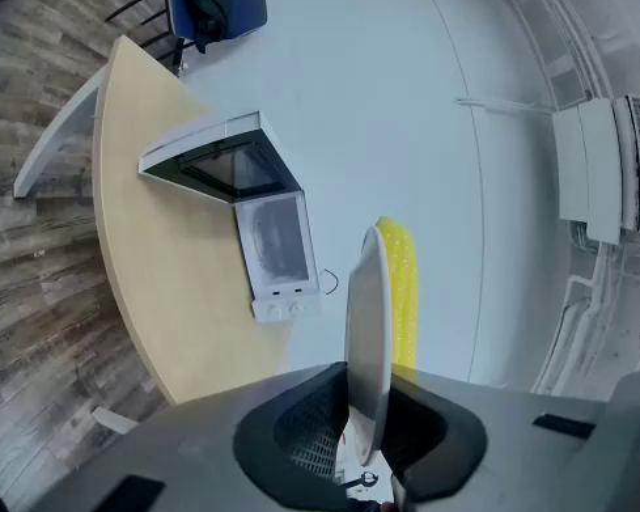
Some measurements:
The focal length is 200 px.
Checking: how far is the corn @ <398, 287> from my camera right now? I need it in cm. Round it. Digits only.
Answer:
10
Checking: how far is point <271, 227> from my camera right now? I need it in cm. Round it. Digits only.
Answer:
61
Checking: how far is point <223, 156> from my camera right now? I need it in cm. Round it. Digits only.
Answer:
29
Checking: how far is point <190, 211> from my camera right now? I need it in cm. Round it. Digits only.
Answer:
40
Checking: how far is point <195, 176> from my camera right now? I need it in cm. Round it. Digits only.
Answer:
34
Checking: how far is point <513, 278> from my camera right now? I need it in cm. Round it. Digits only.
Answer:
110
